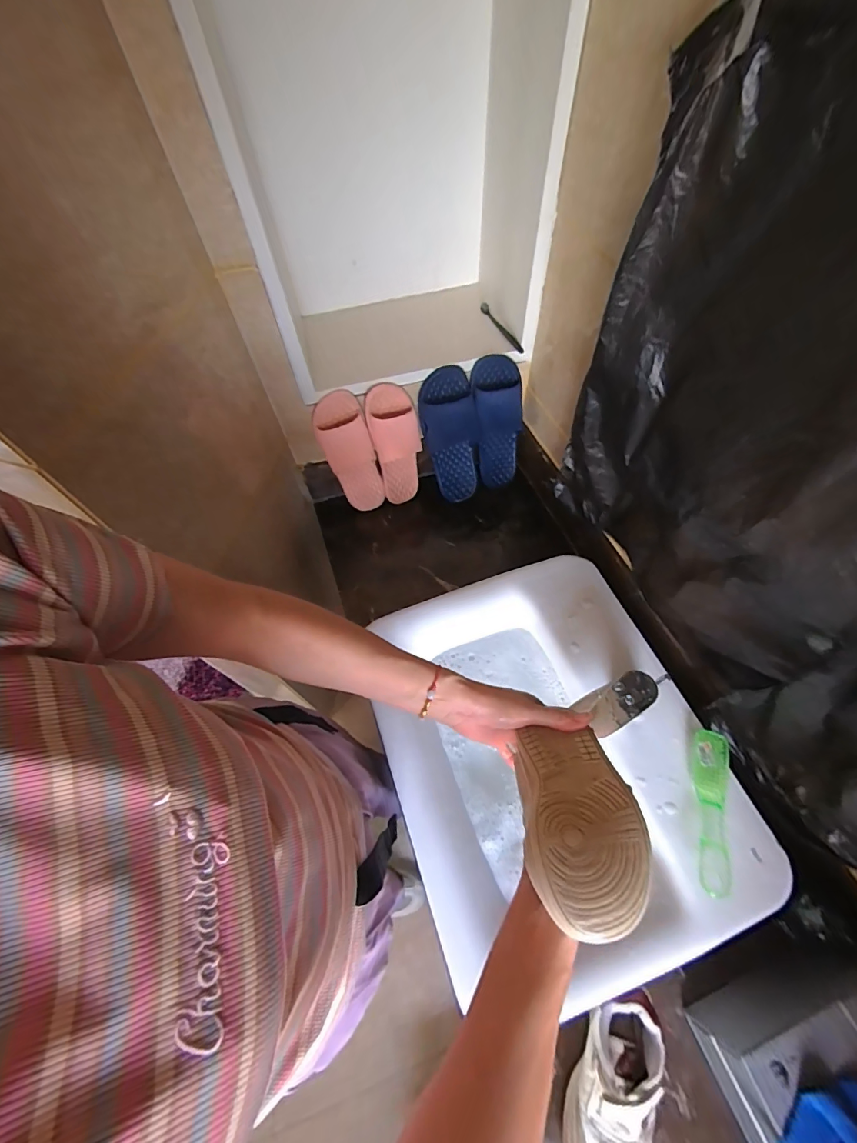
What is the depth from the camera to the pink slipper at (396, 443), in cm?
93.1
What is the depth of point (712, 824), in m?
0.54
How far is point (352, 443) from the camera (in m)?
0.86
